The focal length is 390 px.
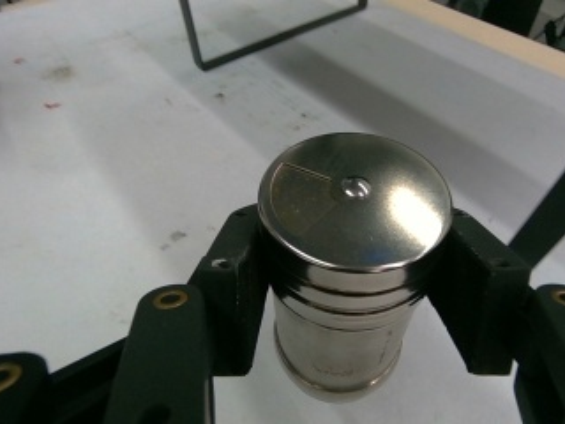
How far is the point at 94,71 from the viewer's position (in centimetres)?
36.1

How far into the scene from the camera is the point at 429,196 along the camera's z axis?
7.3 cm

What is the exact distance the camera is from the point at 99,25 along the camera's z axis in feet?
1.396

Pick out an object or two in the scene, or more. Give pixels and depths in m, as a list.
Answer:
- white mat [69, 177]: 0.270 m
- flat round lid [352, 265]: 0.063 m

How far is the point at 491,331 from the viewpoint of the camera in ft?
0.230

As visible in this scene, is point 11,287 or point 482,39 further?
point 482,39

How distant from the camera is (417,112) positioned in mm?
297

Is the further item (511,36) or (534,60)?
(511,36)

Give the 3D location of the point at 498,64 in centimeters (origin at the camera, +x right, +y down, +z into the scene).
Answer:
(19.9, -13.6, 33.8)

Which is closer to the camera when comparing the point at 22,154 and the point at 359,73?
the point at 22,154

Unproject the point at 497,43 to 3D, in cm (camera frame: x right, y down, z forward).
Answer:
(21.3, -16.8, 36.4)

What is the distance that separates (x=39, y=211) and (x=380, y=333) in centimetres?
24.5

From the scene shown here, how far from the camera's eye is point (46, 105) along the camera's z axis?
1.080ft

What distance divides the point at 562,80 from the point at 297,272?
370mm

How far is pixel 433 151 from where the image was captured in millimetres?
266

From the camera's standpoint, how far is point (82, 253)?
0.228 metres

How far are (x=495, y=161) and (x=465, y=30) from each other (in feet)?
0.667

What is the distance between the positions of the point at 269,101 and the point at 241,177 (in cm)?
9.0
